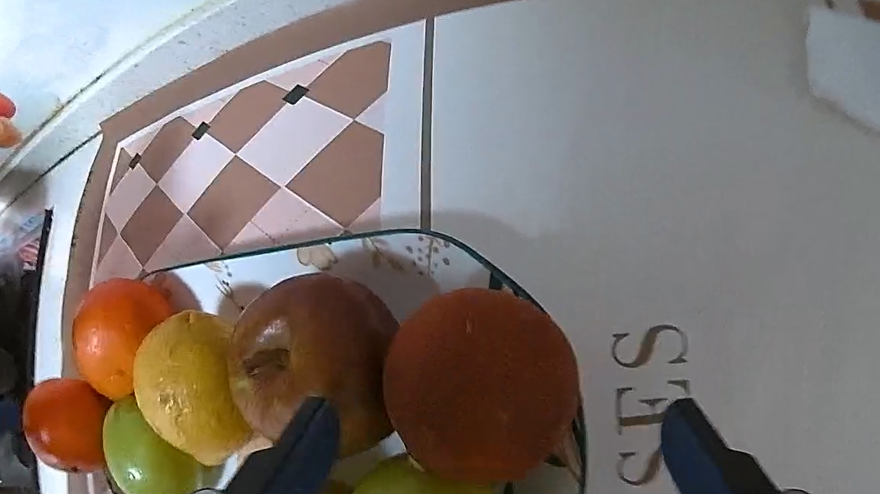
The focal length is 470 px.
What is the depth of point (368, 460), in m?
0.176
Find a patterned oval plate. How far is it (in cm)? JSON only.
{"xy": [405, 266], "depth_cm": 17.7}
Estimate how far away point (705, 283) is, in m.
0.171
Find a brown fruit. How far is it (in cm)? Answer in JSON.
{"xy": [482, 373], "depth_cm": 11.3}
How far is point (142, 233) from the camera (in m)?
0.255
